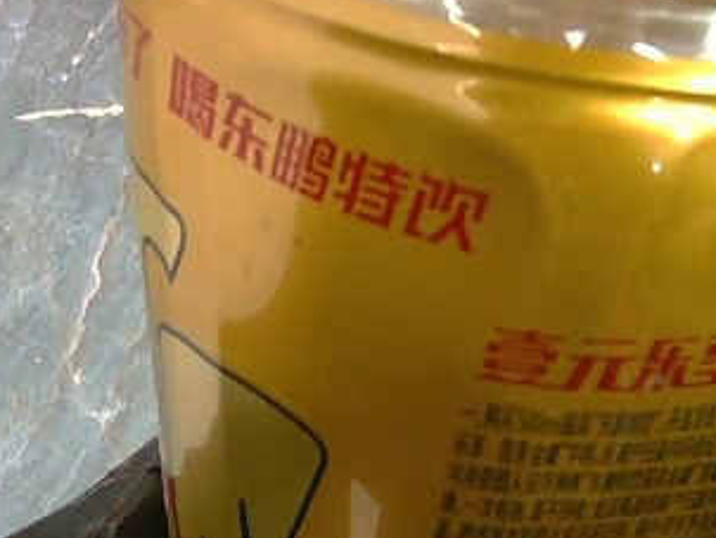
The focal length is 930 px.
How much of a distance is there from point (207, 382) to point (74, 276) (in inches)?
9.95

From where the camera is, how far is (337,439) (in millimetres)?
68

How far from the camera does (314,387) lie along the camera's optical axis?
0.066m

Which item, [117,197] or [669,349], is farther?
[117,197]

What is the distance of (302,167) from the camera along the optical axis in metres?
0.059

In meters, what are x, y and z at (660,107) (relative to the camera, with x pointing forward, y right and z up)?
(0.054, 0.018, 0.009)

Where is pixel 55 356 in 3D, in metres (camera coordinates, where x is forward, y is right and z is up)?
(0.315, -0.100, -0.030)

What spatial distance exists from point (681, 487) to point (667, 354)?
0.045 feet

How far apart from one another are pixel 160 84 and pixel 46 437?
277 millimetres

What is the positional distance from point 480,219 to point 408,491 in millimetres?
23

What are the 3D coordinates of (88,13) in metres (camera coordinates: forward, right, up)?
(0.307, -0.085, 0.081)

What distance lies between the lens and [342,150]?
0.190 ft

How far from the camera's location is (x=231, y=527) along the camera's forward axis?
0.266ft

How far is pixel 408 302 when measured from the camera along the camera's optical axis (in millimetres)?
60

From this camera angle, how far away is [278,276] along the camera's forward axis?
0.063 meters

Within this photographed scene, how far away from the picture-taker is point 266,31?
2.28 inches

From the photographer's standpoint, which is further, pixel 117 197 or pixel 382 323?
pixel 117 197

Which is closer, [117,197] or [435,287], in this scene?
[435,287]

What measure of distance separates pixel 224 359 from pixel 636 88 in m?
0.035

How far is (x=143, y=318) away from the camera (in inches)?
12.18

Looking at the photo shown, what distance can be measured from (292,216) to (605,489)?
30 mm
